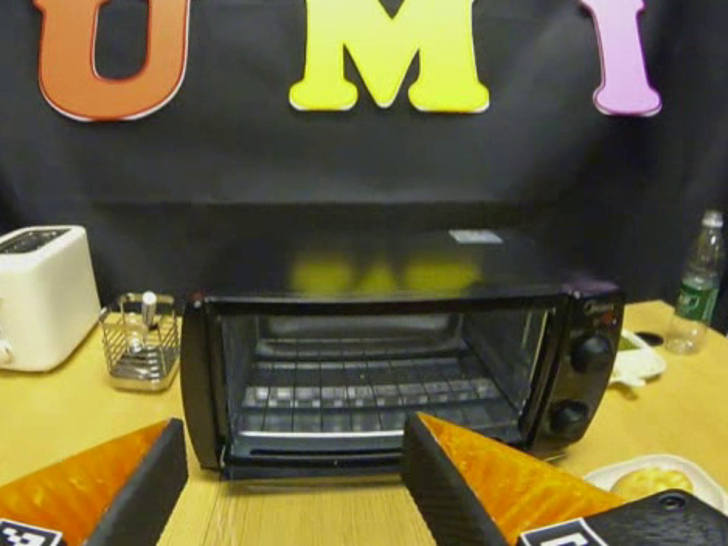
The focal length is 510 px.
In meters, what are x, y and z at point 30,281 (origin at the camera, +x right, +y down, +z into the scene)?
(-0.345, 0.021, 0.435)

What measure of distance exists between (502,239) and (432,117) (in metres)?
0.36

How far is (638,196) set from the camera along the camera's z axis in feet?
2.70

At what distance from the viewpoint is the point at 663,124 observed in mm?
788

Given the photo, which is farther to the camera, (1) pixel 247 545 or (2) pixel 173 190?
(2) pixel 173 190

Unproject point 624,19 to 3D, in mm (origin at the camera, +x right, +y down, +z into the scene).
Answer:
(508, -505, 717)

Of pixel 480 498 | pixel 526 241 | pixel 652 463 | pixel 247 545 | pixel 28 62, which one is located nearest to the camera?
pixel 480 498

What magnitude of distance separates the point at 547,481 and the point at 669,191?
3.045 ft

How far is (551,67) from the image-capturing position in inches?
29.08

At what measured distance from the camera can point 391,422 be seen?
397 mm

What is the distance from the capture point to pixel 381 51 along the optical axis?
71.5 centimetres

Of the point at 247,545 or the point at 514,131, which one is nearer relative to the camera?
the point at 247,545

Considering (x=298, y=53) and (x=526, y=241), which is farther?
(x=298, y=53)

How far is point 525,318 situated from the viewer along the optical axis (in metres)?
0.39

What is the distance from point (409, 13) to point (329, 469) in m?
0.74

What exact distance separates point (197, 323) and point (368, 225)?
49.4 cm

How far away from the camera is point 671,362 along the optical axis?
1.757 feet

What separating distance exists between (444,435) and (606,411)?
0.40 meters

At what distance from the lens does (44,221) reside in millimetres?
686

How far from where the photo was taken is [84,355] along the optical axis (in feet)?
1.74

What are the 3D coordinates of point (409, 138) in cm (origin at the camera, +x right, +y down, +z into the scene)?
(7.4, -23.7, 75.3)

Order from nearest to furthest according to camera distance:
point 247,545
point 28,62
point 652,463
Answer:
point 247,545 < point 652,463 < point 28,62

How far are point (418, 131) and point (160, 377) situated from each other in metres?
0.56
